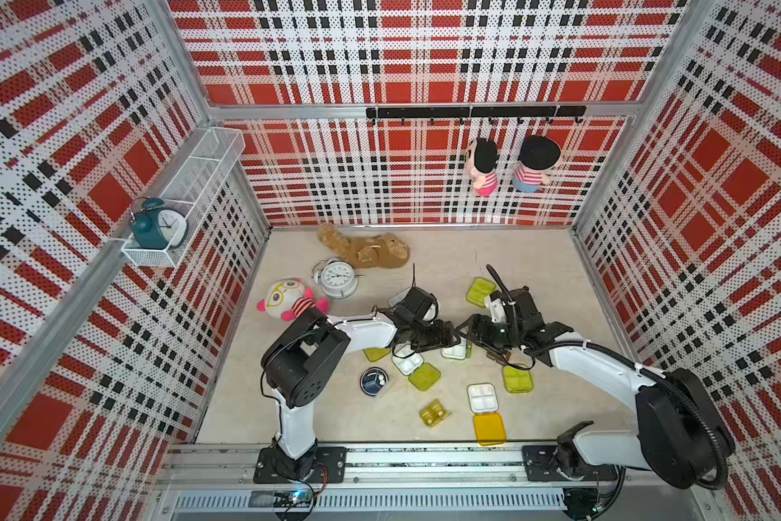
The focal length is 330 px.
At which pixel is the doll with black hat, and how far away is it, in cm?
(539, 154), 94.3 cm
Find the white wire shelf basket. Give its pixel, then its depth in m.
(192, 190), 0.810 m
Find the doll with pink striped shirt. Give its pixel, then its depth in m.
(482, 157), 0.971 m
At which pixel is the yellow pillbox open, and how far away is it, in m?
(484, 404), 0.835 m
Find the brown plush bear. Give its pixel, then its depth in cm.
(387, 251), 103.9 cm
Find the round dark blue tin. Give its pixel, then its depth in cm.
(374, 381), 86.8 cm
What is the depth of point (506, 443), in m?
0.778
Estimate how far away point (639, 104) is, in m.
0.900
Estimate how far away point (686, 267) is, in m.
0.797
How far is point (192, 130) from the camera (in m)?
0.870
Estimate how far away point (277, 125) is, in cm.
96.7
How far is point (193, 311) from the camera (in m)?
0.871
